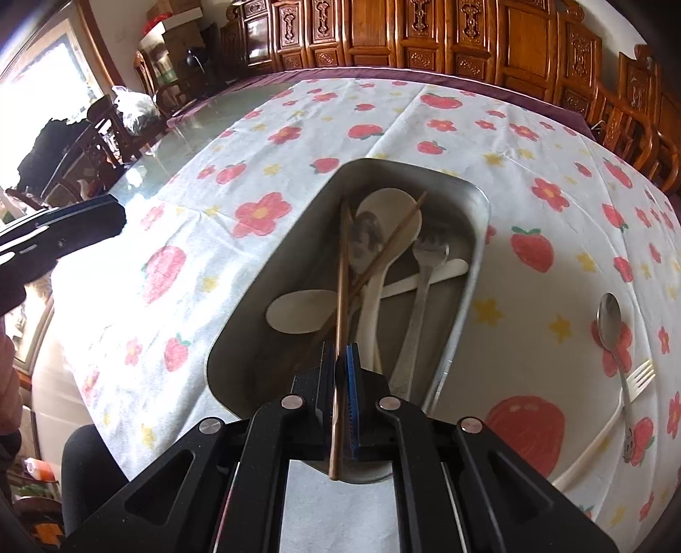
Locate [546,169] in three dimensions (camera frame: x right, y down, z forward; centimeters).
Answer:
(28.0, -15.9, 24.4)

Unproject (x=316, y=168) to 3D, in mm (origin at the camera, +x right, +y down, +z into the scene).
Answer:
(-28, -142, 292)

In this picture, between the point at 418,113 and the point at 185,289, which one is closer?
the point at 185,289

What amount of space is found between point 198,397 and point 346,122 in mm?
404

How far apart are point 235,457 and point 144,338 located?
22.5 cm

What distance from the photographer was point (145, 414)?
172 millimetres

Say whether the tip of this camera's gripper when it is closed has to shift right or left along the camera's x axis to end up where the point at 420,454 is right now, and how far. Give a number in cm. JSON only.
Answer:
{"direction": "right", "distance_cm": 2.0}

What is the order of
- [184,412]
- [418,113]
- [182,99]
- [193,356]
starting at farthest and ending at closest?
[182,99]
[418,113]
[193,356]
[184,412]

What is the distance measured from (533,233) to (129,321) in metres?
0.441

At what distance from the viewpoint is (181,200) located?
32.1 cm

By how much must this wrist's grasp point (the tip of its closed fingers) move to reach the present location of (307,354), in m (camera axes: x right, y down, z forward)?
(-0.022, 0.009, 0.040)

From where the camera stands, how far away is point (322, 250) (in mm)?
216

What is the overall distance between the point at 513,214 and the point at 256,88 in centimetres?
77.5

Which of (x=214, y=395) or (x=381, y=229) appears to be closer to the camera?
(x=214, y=395)

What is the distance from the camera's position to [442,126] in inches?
12.27

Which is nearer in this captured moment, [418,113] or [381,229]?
[381,229]

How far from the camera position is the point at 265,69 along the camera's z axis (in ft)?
3.625

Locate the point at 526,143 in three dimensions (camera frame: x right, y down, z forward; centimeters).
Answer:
(28.4, -21.8, 27.6)

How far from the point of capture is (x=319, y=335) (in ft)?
0.559

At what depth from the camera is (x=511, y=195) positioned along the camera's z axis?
22.7 cm

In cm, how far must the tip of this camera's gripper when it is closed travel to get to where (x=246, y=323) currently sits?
6.6

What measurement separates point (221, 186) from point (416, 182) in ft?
0.843

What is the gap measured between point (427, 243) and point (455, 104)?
1.204ft

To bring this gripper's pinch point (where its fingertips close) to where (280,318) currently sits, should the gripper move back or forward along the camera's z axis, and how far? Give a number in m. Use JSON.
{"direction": "forward", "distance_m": 0.043}

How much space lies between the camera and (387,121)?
33.5 centimetres

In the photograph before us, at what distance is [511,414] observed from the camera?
0.135 metres

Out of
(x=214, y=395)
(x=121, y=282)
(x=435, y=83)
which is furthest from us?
(x=435, y=83)
